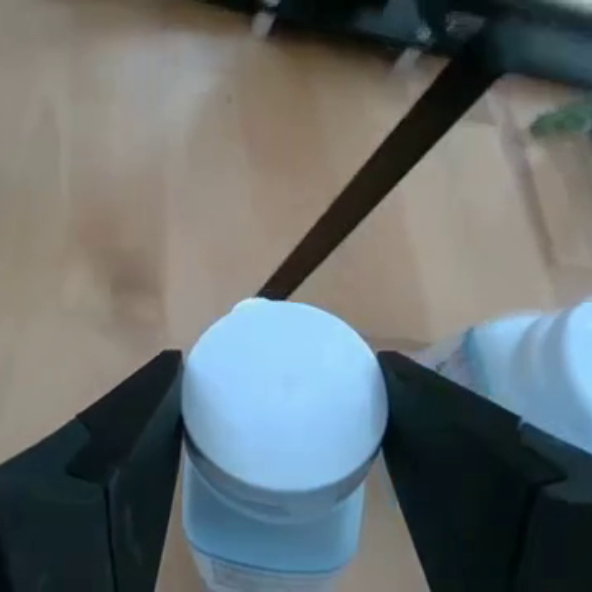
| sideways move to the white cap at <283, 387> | Right: 0.1 cm |
